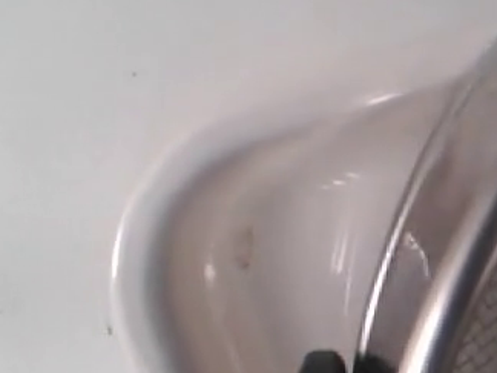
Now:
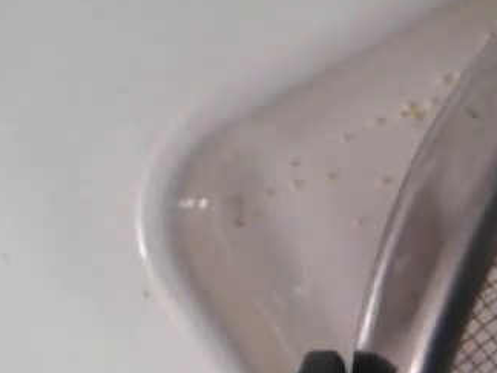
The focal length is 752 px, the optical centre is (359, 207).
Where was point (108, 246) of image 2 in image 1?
[72, 261]
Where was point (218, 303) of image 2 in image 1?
[193, 357]
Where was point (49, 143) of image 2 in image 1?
[26, 120]
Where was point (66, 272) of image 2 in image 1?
[14, 283]
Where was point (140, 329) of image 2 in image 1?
[90, 370]
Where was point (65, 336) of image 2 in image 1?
out of view
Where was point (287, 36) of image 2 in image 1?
[349, 49]
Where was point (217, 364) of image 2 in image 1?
out of view
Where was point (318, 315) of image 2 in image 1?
out of view
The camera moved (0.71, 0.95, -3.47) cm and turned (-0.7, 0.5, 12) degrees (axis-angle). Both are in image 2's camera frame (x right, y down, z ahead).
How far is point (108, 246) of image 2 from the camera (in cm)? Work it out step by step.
In image 1: (72, 261)
Lens distortion: small
Without the rotation = (72, 261) rotated by (0.7, -0.5, -12) degrees = (81, 311)
Shift in y = 311 - 246 = 65 px
Pixels from centre = 311 - 207 = 104 px
Depth = (focal length * move down - pixels from centre * move ahead) / shift = (752 * 0.95 - 104 * (-3.47)) / 65 = (714.4 - (-360.88)) / 65 = 1075.28 / 65 = 16.5 cm
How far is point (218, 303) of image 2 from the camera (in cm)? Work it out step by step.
In image 1: (193, 357)
Lens distortion: small
Without the rotation = (193, 357) rotated by (0.7, -0.5, -12) degrees = (220, 380)
Shift in y = 380 - 303 = 77 px
Pixels from centre = 380 - 207 = 173 px
Depth = (focal length * move down - pixels from centre * move ahead) / shift = (752 * 0.95 - 173 * (-3.47)) / 77 = (714.4 - (-600.31)) / 77 = 1314.71 / 77 = 17.1 cm
